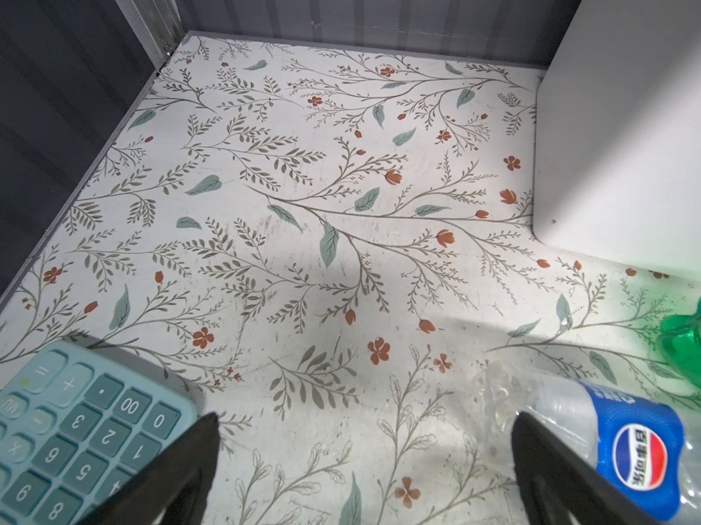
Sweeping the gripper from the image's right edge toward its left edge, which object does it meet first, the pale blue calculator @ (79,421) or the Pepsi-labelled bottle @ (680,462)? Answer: the Pepsi-labelled bottle
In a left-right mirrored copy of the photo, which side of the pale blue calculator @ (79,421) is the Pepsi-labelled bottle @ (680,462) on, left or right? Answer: left
